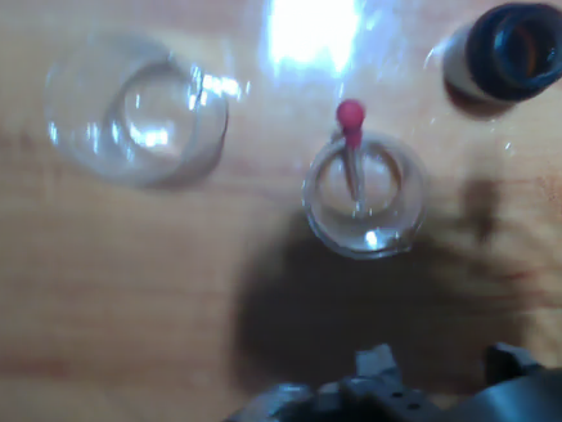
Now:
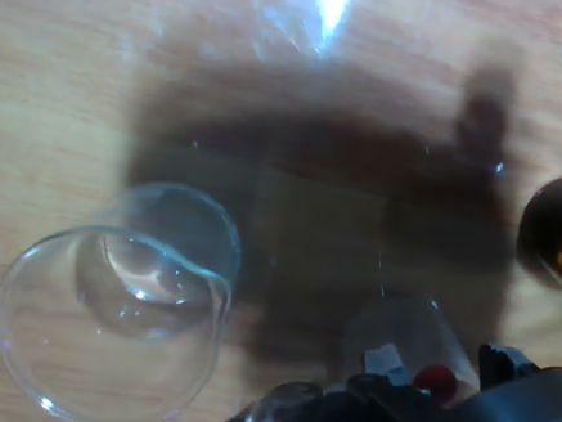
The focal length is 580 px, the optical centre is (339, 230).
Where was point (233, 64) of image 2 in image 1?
out of view
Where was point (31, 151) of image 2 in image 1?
[66, 43]
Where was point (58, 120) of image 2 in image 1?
[83, 17]
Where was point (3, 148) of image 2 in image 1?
[45, 43]
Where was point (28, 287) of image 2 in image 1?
[70, 152]
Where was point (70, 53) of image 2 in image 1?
out of view
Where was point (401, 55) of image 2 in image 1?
out of view
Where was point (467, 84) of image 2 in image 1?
out of view
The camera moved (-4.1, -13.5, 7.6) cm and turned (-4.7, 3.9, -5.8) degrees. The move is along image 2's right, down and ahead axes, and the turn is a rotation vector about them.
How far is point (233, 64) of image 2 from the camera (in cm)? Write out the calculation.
Same point in image 1: out of view, so can't triangulate
Estimated depth ≈ 28.2 cm
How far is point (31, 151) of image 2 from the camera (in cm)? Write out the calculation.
Same point in image 1: (66, 43)
Lens distortion: small
With the camera's turn undone = (66, 43) rotated by (4.7, -3.9, 5.8) degrees = (30, -50)
Shift in y = -50 − 151 = -201 px
Pixels from centre = -50 − 230 = -280 px
Depth = (focal length × move down − pixels from centre × move ahead) / shift = (580 × (-13.5) − (-280) × 7.6) / (-201) = (-7830 − (-2128)) / (-201) = -5702 / (-201) = 28.4 cm
